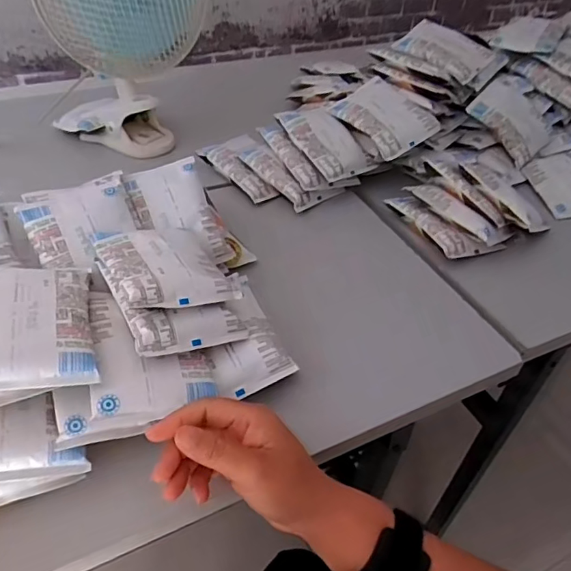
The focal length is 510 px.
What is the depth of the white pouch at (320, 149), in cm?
70.0
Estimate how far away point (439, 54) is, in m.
0.773
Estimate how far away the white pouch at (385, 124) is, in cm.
70.6
